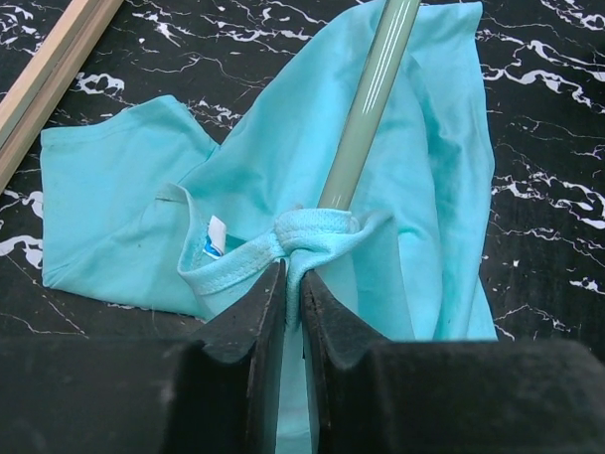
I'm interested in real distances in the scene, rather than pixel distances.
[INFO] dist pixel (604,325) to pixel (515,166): 16.4 centimetres
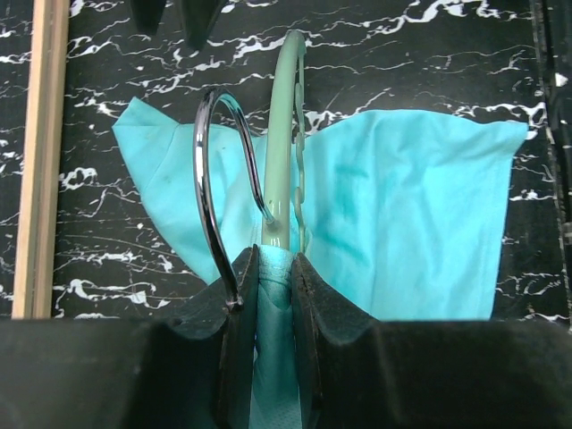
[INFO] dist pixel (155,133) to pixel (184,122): 3.5 centimetres
